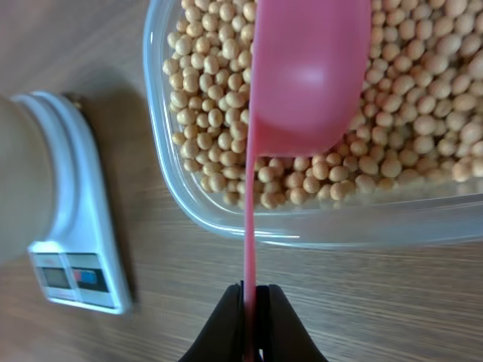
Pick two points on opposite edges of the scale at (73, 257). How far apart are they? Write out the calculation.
Real size ≈ 21.5 cm
Edge pixels: (37, 91), (87, 308)
Size in pixels = √((87 - 37)² + (308 - 91)²) = 223 px
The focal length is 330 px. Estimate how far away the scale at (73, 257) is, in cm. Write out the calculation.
Depth = focal length · real size / size in pixels = 330 · 21.5 / 223 = 31.8 cm
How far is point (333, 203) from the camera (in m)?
0.123
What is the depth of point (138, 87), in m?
0.260
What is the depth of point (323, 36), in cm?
8.6
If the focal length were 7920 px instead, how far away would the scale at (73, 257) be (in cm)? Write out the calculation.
Depth = focal length · real size / size in pixels = 7920 · 21.5 / 223 = 763.6 cm
